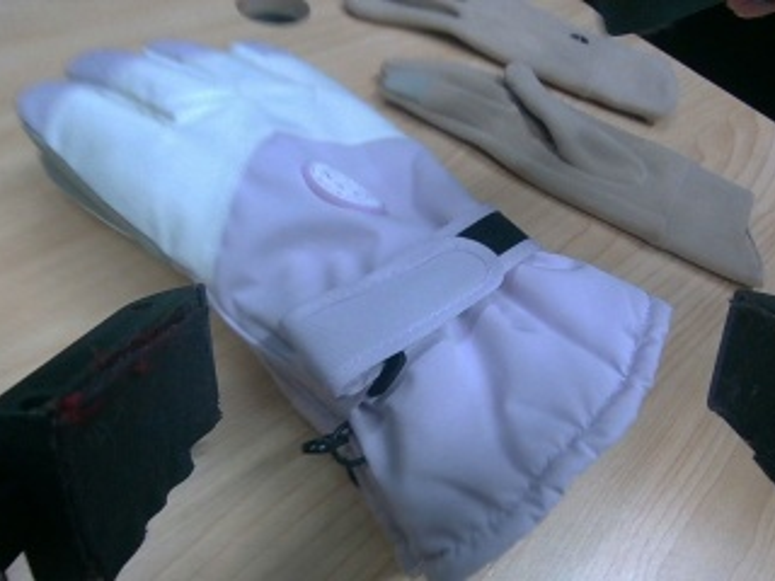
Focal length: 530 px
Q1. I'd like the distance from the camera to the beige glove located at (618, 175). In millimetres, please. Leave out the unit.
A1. 303

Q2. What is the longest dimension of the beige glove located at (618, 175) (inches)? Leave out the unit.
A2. 9.2

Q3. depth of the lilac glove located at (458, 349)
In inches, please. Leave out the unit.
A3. 5.9

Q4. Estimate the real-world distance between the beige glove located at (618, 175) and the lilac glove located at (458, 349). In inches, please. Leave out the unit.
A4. 8.0

